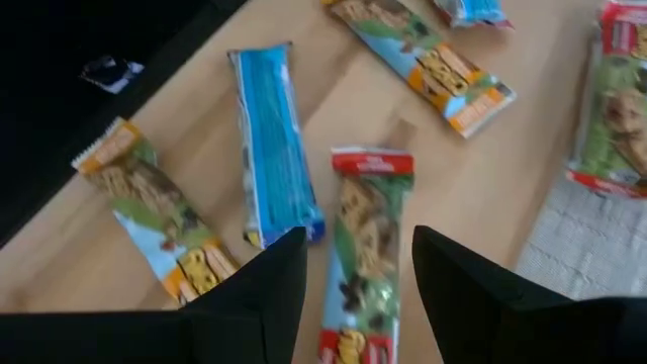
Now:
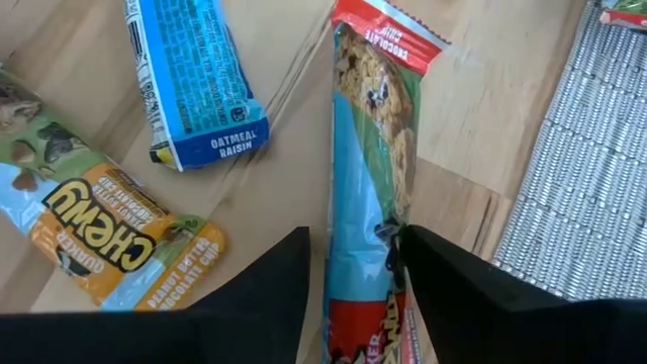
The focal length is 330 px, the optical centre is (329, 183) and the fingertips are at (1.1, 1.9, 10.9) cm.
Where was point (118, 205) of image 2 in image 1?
[222, 270]
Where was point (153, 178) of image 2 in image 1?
[242, 251]
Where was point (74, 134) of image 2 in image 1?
[199, 217]
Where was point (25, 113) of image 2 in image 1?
[173, 199]
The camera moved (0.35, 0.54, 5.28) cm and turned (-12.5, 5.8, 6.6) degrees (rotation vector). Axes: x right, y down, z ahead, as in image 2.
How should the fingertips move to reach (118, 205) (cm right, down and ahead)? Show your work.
In image 1: (222, 270)
Lens distortion: small
Without the rotation = (222, 270) rotated by (12.5, -5.8, -6.6) degrees = (195, 211)
Disparity in x = 195 - 118 = 77 px
Pixels from centre = 195 - 329 = -134 px
Depth = (focal length * move right - pixels from centre * move ahead) / disparity = (330 * 0.35 - (-134) * 5.28) / 77 = (115.5 - (-707.52)) / 77 = 823.02 / 77 = 10.7 cm
Right of the camera = (x - centre x) * depth / focal length = (118 - 329) * 10.7 / 330 = -6.8 cm
Down from the camera = (y - centre y) * depth / focal length = (205 - 183) * 10.7 / 330 = 0.7 cm
From the fingertips = (right, down, depth) - fingertips = (-6.8, 0.7, 10.7) - (1.1, 1.9, 10.9) = (-7.9, -1.2, -0.2) cm
Would closing now pinch that exact spot? no
